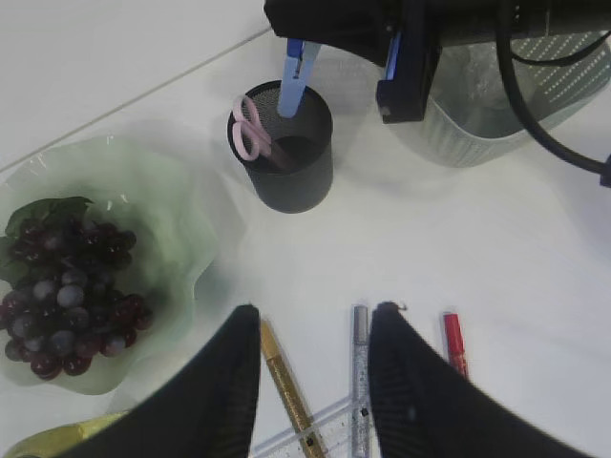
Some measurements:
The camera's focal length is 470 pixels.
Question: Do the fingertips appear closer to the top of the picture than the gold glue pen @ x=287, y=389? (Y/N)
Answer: Y

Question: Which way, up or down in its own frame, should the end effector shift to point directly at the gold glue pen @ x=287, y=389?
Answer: down

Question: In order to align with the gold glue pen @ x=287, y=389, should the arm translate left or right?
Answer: left

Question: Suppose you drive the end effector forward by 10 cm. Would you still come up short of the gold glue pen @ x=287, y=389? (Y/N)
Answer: Y

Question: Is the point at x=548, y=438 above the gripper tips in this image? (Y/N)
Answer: N

